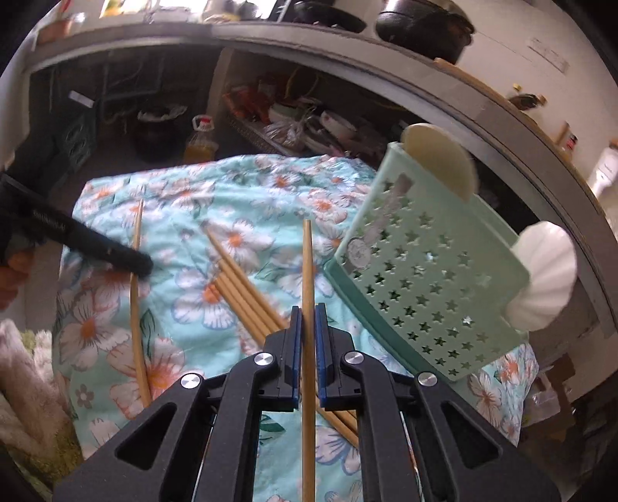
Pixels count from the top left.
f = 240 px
What's the length of the vector from the point at 138,139 to the point at 242,135?
[A] 63.0 centimeters [B] 33.6 centimeters
=> [A] 63.0 centimeters
Guess how far the point at 126,381 is from the lens.
[A] 5.2 centimeters [B] 10.7 centimeters
=> [B] 10.7 centimeters
What's the length of the vector from the point at 415,106 to the point at 240,125?
[A] 32.4 centimeters [B] 14.8 centimeters [C] 155.2 centimeters [D] 70.9 centimeters
=> [D] 70.9 centimeters
How far is the point at 369,162 from where the picture was taken?
[A] 106.6 centimeters [B] 166.9 centimeters [C] 68.0 centimeters [D] 43.4 centimeters
=> [C] 68.0 centimeters
